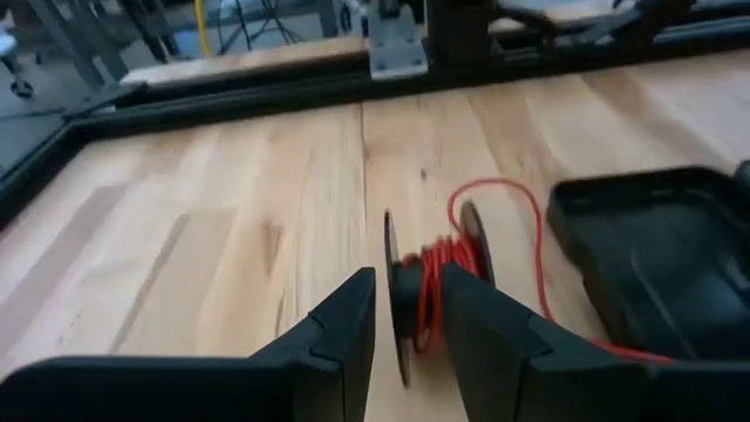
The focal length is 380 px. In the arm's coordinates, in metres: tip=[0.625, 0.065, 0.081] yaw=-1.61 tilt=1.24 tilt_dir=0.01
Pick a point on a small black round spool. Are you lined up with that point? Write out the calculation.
Small black round spool: pixel (404, 274)
Spot straight below the gripper: (431, 395)
Offset right in the image ≈ -0.004 m
Offset up in the image ≈ 0.021 m
Image right, in the arm's axes = (cos(yaw), sin(yaw)) = (cos(-1.61), sin(-1.61)) = (-0.039, -0.999)
Image up, in the arm's axes = (-sin(yaw), cos(yaw)) = (0.999, -0.039)
Move = offset right × image right + offset up × image up = -0.004 × (-0.039, -0.999) + 0.021 × (0.999, -0.039) = (0.021, 0.003) m
New position = tip + move = (0.625, 0.065) + (0.021, 0.003) = (0.646, 0.068) m
Distance to move = √(0.021² + 0.003²) = 0.021 m
Lined up (within 0.02 m)? 0.021 ≥ 0.02, so no
